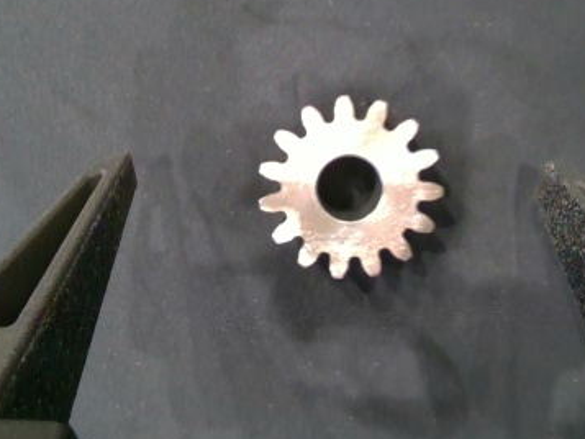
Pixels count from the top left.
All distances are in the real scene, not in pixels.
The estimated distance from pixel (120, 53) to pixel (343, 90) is 2.4 inches.
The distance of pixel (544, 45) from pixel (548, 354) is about 3.4 inches.
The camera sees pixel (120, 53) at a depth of 5.7 inches.
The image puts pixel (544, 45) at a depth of 5.4 inches.
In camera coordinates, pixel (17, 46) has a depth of 5.7 inches.
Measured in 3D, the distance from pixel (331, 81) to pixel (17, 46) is 3.5 inches.
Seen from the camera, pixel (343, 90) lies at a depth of 5.6 inches.
